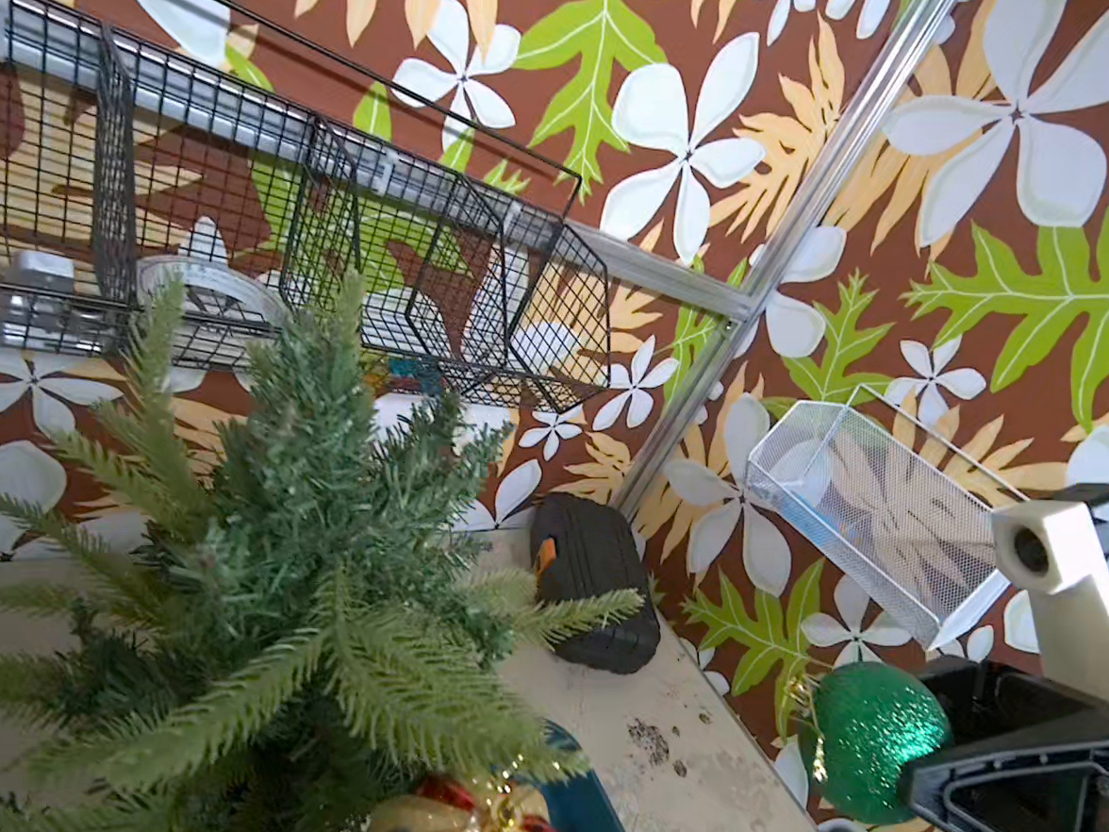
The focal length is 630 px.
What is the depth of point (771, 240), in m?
0.831
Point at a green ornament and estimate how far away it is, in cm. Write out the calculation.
Position in the image: (878, 713)
Edges: (836, 806), (904, 672)
Apparent size = √((904 - 836)² + (806 - 672)²) = 150 px
Real size ≈ 5.5 cm
Distance from the camera = focal length × real size / apparent size = 630 × 5.5 / 150 = 23.1 cm
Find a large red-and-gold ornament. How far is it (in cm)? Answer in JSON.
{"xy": [482, 831], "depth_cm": 20.5}
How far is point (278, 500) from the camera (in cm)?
21.1
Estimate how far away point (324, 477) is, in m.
0.256
